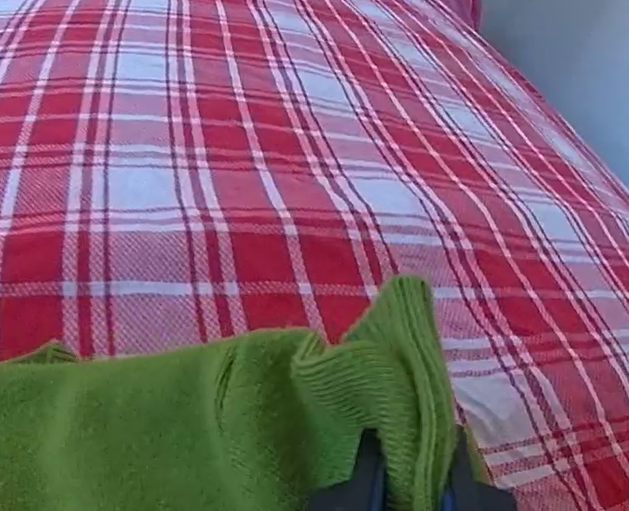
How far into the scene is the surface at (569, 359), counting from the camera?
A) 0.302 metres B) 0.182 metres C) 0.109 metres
A
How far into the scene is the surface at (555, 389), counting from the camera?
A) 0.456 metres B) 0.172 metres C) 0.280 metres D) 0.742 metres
C
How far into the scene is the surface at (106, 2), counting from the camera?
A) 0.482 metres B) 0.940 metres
A
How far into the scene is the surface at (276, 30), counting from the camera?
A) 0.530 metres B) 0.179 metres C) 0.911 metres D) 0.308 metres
A
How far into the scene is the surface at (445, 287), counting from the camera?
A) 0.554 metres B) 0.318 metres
B
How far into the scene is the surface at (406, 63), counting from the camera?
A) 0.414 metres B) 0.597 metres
B
